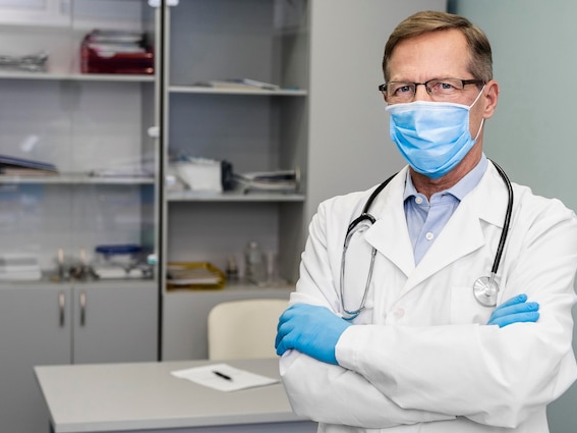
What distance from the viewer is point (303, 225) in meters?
3.98

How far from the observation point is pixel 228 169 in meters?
4.09

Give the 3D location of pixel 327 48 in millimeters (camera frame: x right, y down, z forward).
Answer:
(176, -763, 3879)

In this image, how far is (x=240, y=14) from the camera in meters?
4.31

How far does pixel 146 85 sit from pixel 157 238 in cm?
73

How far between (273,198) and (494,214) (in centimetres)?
227

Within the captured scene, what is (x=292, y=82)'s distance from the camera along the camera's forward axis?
418 cm

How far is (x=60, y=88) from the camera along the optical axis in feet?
12.9

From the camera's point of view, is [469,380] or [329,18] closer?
[469,380]

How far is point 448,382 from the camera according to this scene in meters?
1.58

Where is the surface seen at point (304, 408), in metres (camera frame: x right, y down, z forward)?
(0.03, 0.39, 1.76)

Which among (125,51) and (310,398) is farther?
(125,51)

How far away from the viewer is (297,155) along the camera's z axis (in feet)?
13.4

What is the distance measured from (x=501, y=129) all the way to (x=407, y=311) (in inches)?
65.2

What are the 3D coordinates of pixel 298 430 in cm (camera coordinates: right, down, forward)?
(3, 66, 263)

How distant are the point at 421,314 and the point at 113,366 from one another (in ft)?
5.02

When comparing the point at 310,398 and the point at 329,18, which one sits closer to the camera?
the point at 310,398

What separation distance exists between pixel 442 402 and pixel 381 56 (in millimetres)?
2588

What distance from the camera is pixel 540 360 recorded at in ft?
5.18

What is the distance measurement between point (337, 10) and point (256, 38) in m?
0.61

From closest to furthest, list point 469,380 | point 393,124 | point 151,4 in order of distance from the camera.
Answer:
1. point 469,380
2. point 393,124
3. point 151,4

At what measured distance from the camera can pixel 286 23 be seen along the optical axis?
13.8ft

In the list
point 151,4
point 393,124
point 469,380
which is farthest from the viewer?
point 151,4
